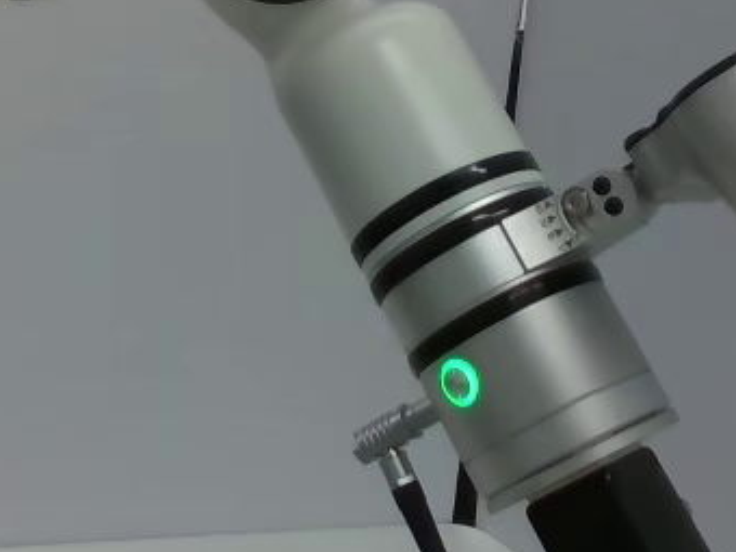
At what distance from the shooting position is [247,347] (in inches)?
35.29

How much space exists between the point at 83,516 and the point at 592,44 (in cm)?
45.7

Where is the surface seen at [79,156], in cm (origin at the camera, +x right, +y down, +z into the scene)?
(-18.3, -7.5, 82.3)

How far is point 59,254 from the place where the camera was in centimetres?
82.9

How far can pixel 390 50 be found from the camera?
0.414m

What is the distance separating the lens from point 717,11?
74.6cm

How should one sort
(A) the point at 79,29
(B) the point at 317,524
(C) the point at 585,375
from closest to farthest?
(C) the point at 585,375 → (A) the point at 79,29 → (B) the point at 317,524

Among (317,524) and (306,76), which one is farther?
(317,524)

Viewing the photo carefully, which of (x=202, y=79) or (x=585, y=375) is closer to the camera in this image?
(x=585, y=375)

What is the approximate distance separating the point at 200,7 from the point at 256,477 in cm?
32.6

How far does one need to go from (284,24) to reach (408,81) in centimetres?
4.5

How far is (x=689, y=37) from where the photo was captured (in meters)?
0.768

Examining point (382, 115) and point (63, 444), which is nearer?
point (382, 115)

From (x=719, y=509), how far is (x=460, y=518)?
11.38 inches

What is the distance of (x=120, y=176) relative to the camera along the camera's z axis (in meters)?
0.836

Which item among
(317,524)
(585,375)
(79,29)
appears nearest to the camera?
(585,375)

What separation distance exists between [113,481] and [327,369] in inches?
6.61

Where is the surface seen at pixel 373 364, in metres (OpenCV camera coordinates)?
(0.004, 0.064, 0.940)

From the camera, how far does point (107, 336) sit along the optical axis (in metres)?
0.853

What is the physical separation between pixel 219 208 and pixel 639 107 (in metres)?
0.276

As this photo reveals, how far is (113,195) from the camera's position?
83.6cm

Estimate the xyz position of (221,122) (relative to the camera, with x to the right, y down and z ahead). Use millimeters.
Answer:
(-96, -101, 857)

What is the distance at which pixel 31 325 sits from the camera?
831 mm
